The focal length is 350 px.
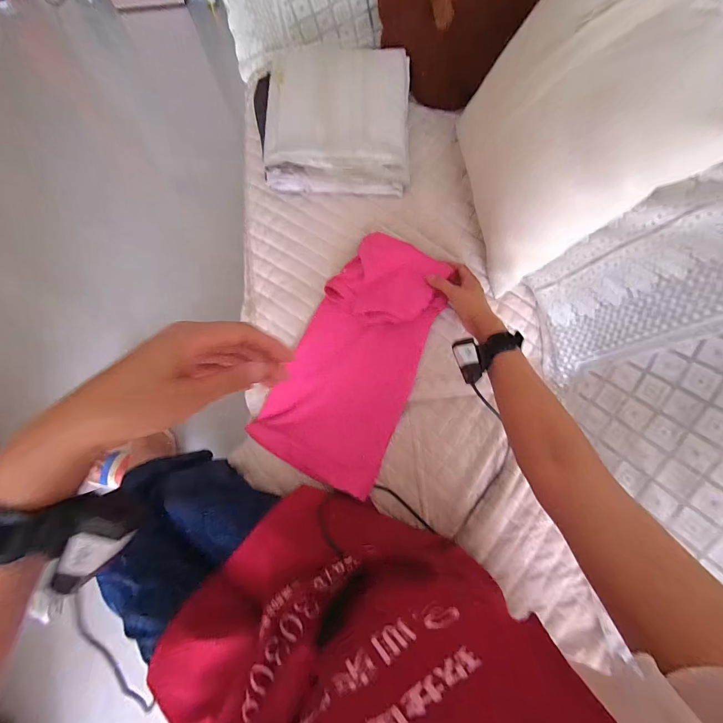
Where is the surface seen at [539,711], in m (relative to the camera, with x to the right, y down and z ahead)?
(0.097, 0.191, 0.191)

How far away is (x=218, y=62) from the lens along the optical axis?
6.065ft

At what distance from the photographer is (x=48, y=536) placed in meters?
0.225

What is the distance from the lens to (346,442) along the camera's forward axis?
0.608 metres

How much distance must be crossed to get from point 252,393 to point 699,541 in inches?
27.12

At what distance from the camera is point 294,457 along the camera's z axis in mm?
609

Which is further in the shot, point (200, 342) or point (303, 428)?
point (303, 428)

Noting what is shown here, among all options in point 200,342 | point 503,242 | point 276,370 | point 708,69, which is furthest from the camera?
point 503,242

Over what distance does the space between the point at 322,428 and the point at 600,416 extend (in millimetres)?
456

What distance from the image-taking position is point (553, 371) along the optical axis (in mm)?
640

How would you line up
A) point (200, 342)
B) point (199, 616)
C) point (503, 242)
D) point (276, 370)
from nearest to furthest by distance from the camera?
point (200, 342)
point (276, 370)
point (199, 616)
point (503, 242)

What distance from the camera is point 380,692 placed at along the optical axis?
0.829 ft

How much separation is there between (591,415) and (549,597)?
296 millimetres

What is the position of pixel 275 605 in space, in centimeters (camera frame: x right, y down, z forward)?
(-11.8, 33.3, 47.7)

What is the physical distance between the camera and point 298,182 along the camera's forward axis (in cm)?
68.7

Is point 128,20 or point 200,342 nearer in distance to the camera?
point 200,342

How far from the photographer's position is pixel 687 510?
0.453 m

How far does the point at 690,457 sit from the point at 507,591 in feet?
1.077

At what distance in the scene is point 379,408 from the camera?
0.619 meters

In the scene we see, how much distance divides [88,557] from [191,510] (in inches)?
13.73

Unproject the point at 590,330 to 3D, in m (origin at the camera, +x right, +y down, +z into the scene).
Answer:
(0.387, -0.052, 0.590)

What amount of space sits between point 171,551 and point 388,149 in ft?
2.551

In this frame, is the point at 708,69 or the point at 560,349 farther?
the point at 560,349
